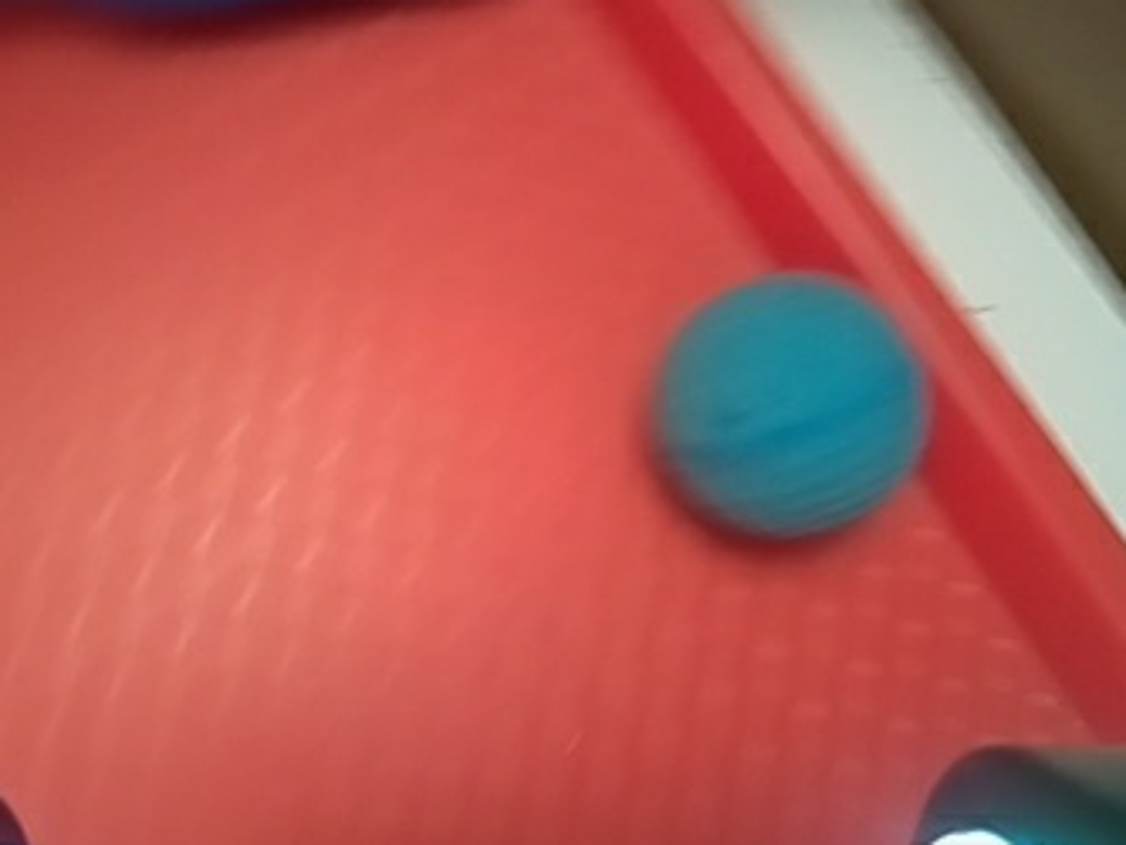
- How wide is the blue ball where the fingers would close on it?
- 1.6 in
